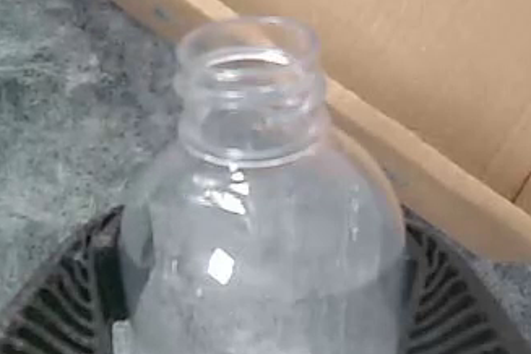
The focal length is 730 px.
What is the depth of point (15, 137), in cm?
20.8
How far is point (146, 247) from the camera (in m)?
0.113
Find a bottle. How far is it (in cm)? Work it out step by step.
Location: (262, 255)
Opposite edges: (122, 262), (403, 262)
Size in the image = 403 - 122 = 281 px
Actual size ~ 4.5 cm
Distance = focal length * actual size / size in the image = 730 * 4.5 / 281 = 11.7 cm
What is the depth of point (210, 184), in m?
0.111
